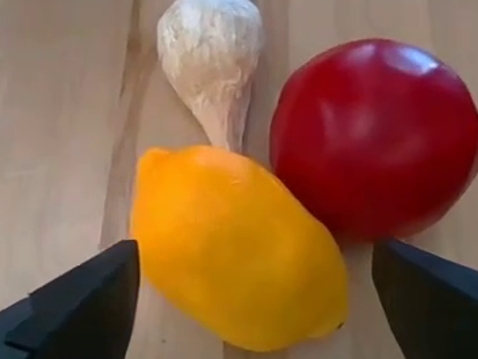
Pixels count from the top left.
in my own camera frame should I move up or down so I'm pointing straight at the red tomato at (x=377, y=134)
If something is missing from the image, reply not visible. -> Up.
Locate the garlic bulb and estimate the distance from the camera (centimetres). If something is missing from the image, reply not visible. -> (x=210, y=56), 15.6 centimetres
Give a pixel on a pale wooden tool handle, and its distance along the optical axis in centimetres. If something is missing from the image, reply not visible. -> not visible
